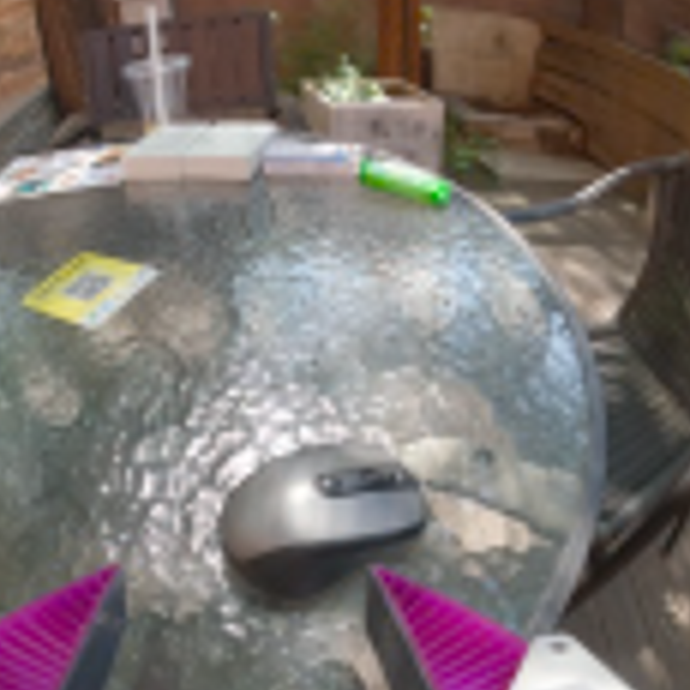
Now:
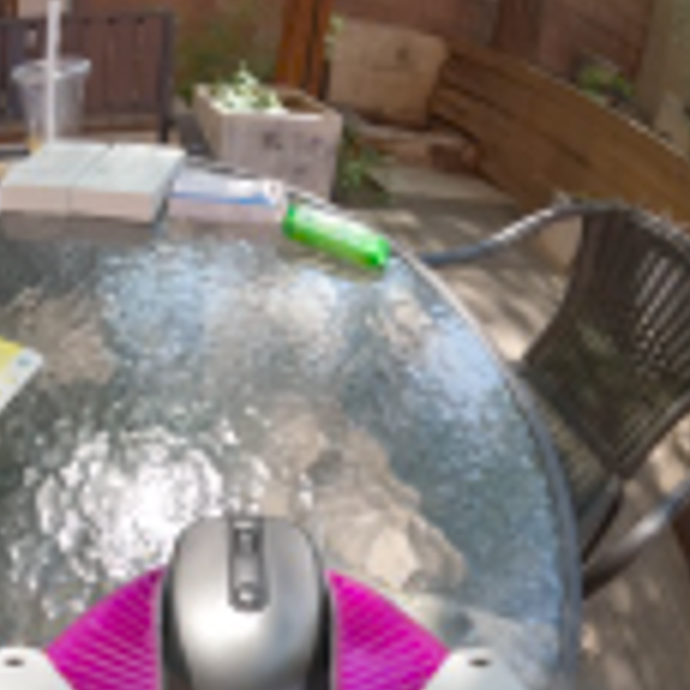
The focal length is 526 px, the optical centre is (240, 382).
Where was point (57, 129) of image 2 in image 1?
[167, 115]
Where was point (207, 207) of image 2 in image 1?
[294, 165]
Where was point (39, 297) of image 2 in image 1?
[158, 245]
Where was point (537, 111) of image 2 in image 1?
[630, 87]
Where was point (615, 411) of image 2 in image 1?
out of view
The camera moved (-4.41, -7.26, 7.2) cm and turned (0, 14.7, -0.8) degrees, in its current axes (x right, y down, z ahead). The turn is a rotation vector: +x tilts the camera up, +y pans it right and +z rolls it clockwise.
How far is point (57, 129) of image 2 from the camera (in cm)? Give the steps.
Match in image 1: (167, 115)
Lens distortion: too large to triangulate
Depth by eye ≈ 51.1 cm
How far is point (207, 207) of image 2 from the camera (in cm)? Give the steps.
Match in image 1: (294, 165)
Lens distortion: too large to triangulate
Depth by eye ≈ 45.2 cm
